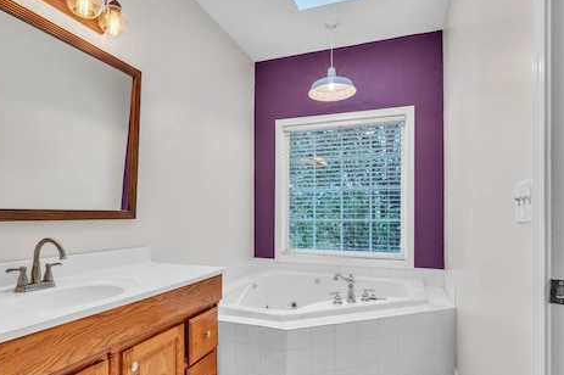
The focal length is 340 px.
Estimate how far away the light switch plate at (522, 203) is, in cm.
101.6
